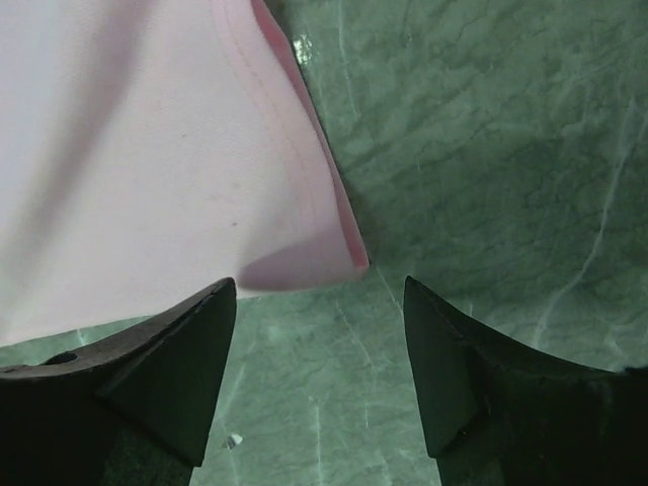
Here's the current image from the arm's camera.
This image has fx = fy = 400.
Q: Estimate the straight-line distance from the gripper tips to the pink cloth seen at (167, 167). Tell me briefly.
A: Approximately 75 millimetres.
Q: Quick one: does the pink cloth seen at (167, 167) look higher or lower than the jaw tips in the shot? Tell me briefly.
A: In the shot, the pink cloth seen at (167, 167) appears higher than the jaw tips.
